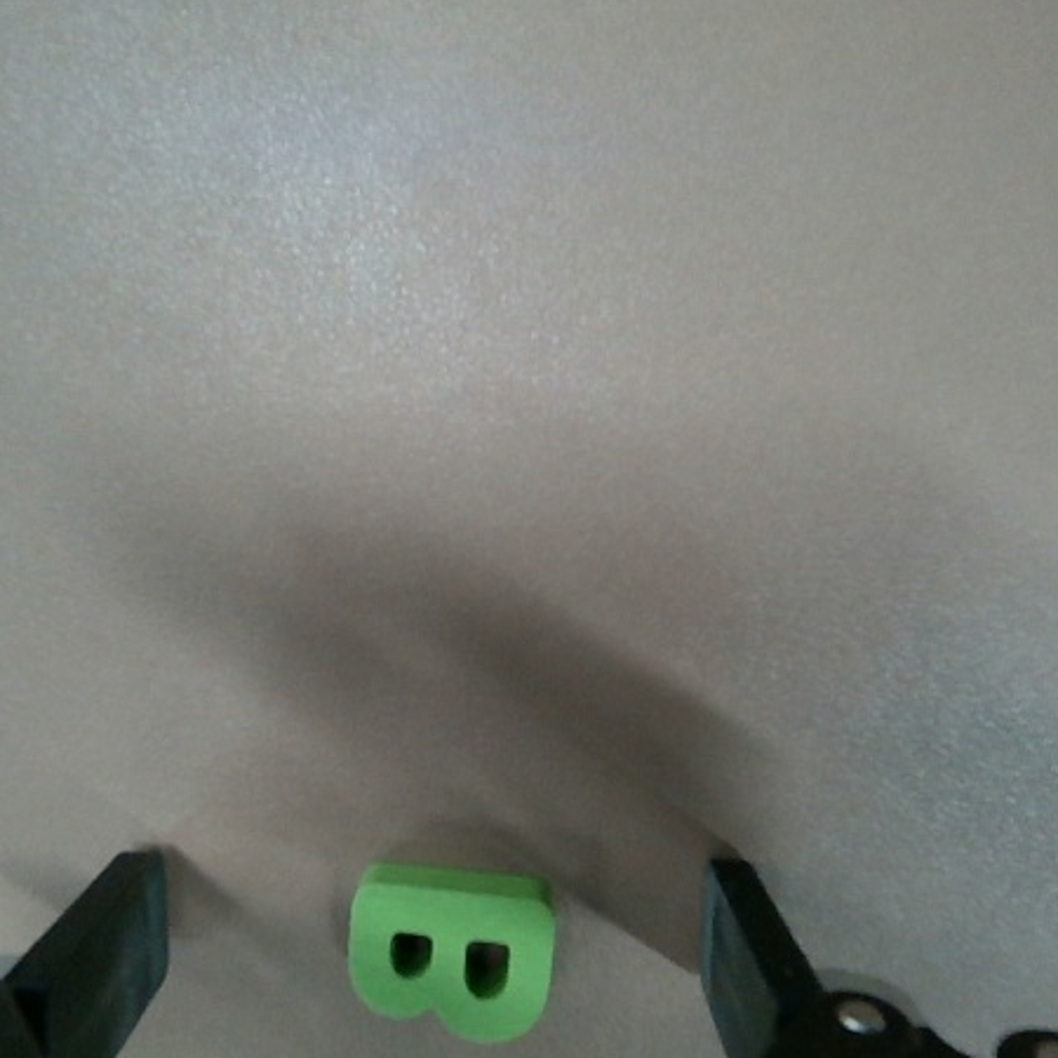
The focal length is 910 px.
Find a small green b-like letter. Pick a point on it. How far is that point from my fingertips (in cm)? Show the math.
Where the fingertips would meet: at (434, 904), depth ~ 16.4 cm
Small green b-like letter: at (450, 943), depth ~ 13.6 cm
Forward = object depth - fingertip depth = 13.6 - 16.4 = -2.8 cm
Right of the fingertips ~ 0.4 cm
Down from the fingertips ~ -0.5 cm
Distance = sqrt(forward**2 + right**2 + down**2) = sqrt((-2.8)**2 + 0.4**2 + (-0.5)**2) = 2.9 cm
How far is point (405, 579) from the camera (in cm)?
13.8
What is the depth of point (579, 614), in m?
0.137
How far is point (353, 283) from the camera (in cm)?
13.2
